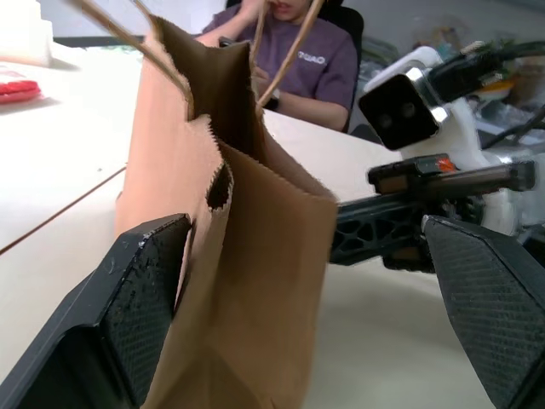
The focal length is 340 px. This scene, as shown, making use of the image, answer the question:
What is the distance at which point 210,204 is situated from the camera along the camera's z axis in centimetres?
8.6

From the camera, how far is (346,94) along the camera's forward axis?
0.986m

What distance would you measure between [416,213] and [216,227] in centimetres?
11.8

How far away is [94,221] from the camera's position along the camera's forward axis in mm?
273

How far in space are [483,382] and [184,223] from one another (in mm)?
78

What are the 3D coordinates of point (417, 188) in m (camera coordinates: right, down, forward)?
(0.073, -0.009, 0.169)

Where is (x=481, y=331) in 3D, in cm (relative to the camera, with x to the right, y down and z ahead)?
(4.6, 2.8, 7.3)

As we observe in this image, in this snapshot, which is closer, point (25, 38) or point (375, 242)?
point (375, 242)

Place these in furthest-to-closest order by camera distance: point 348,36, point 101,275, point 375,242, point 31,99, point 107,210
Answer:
1. point 348,36
2. point 31,99
3. point 107,210
4. point 375,242
5. point 101,275

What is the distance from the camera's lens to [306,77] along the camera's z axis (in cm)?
97.0

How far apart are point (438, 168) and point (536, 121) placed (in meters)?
0.129

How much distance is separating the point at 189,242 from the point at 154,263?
0.63 inches

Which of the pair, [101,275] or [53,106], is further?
[53,106]

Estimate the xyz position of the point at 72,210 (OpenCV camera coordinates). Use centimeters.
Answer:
(-16.6, 0.4, 27.7)

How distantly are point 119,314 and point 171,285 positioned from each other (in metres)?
0.021

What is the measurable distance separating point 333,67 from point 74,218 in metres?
0.875

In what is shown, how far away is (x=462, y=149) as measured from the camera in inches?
7.39

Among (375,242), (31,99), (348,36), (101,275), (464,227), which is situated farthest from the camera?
(348,36)

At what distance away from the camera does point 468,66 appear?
165 mm

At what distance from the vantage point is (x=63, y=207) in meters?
0.277

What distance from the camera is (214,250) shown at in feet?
0.285

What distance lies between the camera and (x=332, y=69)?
966mm

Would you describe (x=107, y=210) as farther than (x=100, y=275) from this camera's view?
Yes
